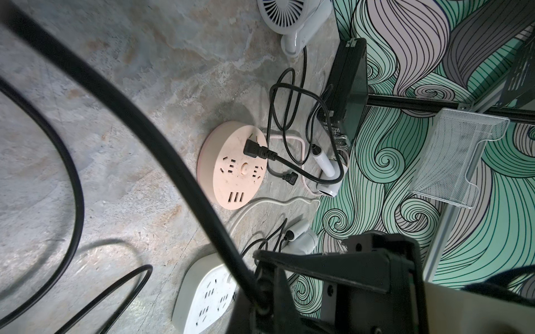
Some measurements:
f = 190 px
State the lateral offset of the black plug located at <290, 177> with respect to the gripper tips.

right 0.062m

In image terms, is the round peach socket hub left of the end effector?

yes

What is the depth gap between the gripper fingertips and the black plug located at <290, 177>, along the approach direction only?

0.313m

How far from the camera would you say the round peach socket hub is?

0.229m

